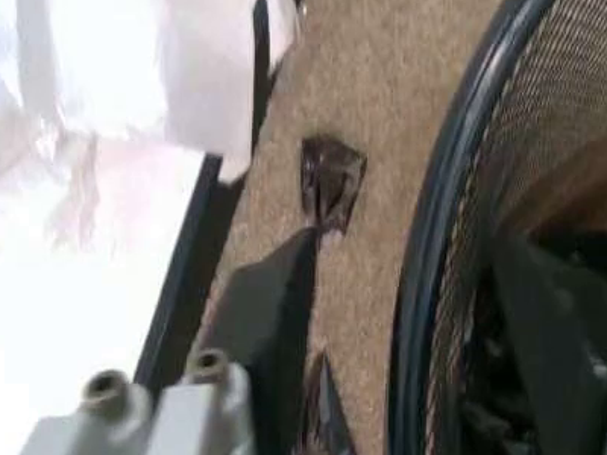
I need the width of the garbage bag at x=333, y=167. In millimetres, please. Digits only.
46
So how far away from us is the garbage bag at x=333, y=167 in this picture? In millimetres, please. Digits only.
382
